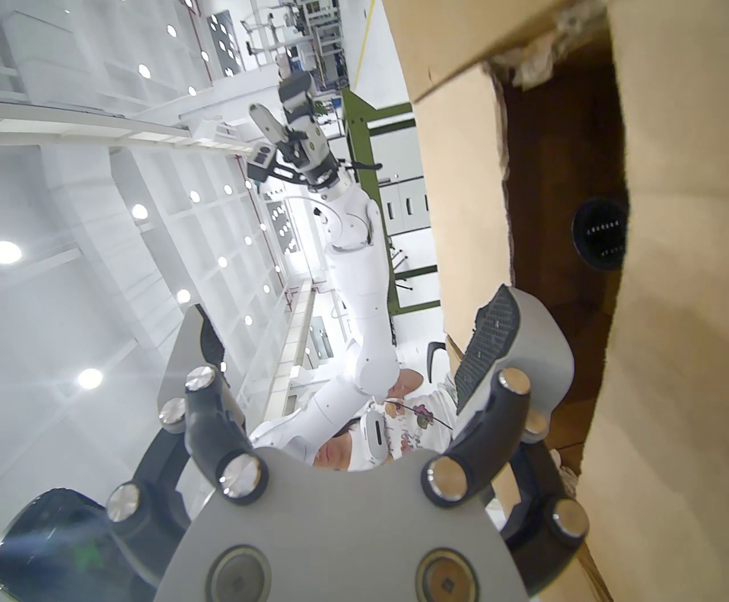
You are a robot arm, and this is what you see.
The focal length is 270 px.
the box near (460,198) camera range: 17 centimetres
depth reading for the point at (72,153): 362 centimetres
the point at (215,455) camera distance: 6 centimetres
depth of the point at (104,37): 373 centimetres
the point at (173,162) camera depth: 521 centimetres
